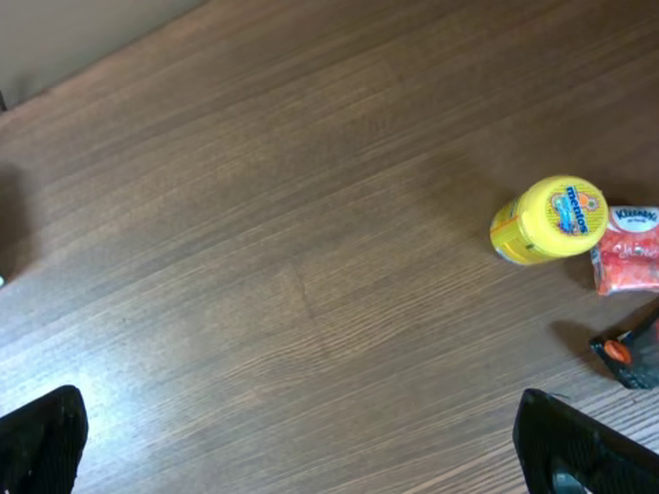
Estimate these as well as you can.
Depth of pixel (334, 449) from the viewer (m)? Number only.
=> 0.39
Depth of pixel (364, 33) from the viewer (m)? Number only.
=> 0.45
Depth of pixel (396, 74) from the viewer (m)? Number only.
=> 0.44
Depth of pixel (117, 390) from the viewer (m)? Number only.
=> 0.40
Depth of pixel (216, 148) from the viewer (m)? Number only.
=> 0.44
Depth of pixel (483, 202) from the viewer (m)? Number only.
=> 0.42
